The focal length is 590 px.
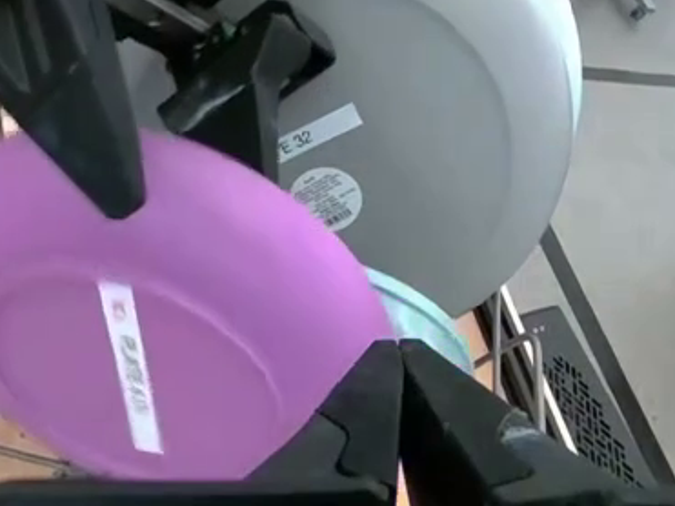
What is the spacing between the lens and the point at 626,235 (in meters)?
1.80

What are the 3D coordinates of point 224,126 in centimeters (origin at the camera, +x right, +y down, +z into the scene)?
(-3.9, -4.3, 20.3)

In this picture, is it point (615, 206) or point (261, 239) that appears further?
point (615, 206)

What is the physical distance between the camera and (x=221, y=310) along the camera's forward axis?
160 millimetres

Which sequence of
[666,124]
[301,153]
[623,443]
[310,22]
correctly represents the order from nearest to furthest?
1. [310,22]
2. [301,153]
3. [623,443]
4. [666,124]

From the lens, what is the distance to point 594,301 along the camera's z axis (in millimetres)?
1614

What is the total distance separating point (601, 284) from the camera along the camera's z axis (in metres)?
1.66

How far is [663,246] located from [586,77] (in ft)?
2.45

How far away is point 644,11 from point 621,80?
54.6 centimetres

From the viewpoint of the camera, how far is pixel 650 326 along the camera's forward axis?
5.349ft

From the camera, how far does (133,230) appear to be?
6.05 inches

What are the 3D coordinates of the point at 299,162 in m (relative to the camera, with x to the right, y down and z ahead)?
(-0.018, -0.043, 0.279)

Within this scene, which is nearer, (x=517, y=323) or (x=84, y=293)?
(x=84, y=293)

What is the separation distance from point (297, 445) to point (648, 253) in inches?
77.60

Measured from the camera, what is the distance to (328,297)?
158mm

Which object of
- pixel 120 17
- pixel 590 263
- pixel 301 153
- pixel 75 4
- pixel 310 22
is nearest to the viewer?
pixel 75 4

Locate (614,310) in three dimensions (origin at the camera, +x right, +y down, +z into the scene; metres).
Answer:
(0.768, 0.159, 1.618)

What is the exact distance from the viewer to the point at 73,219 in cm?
15.7

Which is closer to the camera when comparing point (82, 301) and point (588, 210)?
point (82, 301)

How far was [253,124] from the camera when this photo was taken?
0.647 ft

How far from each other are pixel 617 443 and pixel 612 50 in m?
2.13

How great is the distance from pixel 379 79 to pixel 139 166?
138 mm

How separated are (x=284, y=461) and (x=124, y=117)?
10.7 cm
